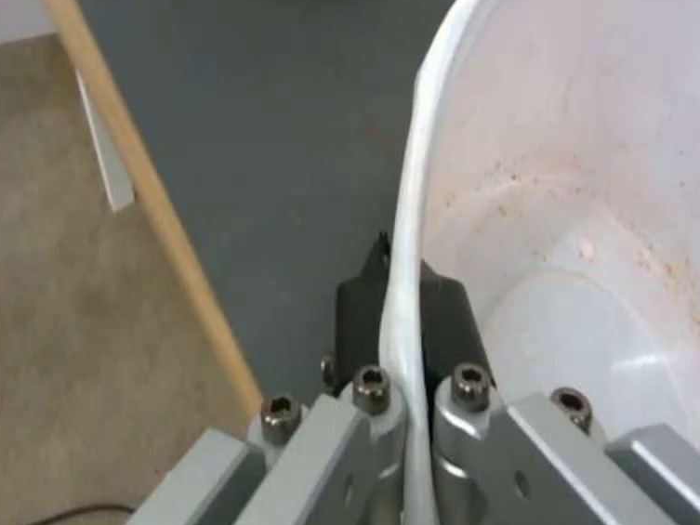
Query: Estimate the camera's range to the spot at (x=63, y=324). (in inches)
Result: About 34.3 in
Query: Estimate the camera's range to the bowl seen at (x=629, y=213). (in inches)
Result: About 8.0 in
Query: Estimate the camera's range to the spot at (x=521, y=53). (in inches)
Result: About 6.8 in
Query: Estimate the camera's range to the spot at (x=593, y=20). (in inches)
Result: About 6.9 in
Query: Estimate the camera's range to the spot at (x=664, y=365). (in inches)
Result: About 7.6 in
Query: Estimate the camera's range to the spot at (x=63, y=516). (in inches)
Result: About 29.9 in
